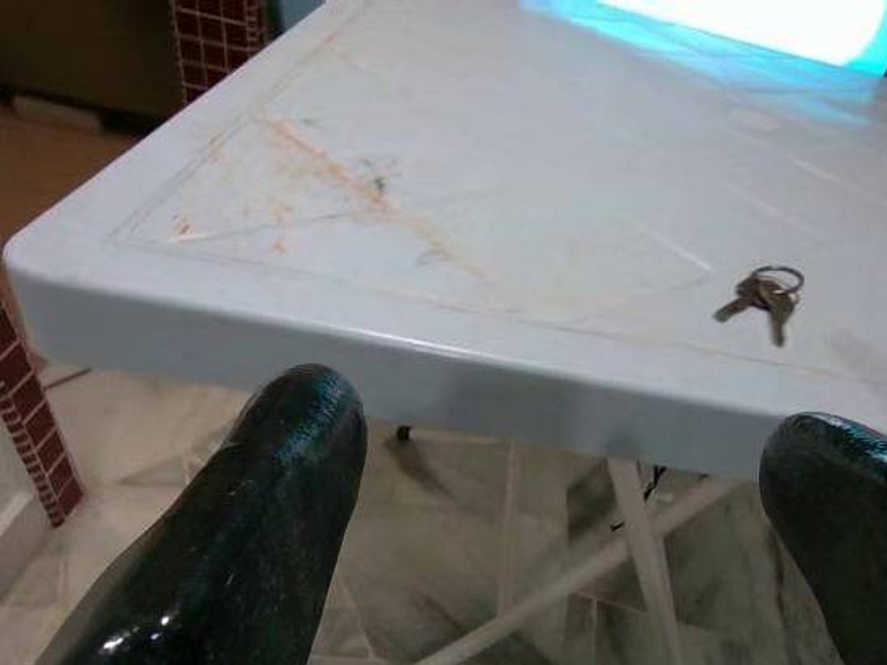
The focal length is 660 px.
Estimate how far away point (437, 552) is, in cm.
100.6
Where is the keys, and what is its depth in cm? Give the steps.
Position in the image: (761, 296)
Edges: (737, 287), (794, 311)
Size in the image = √((794 - 737)² + (311 - 287)²) = 62 px
Physical size ≈ 3.1 cm
Depth = focal length · physical size / size in the image = 660 · 3.1 / 62 = 33.0 cm
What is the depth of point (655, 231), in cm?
37.0
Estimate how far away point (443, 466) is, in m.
1.13
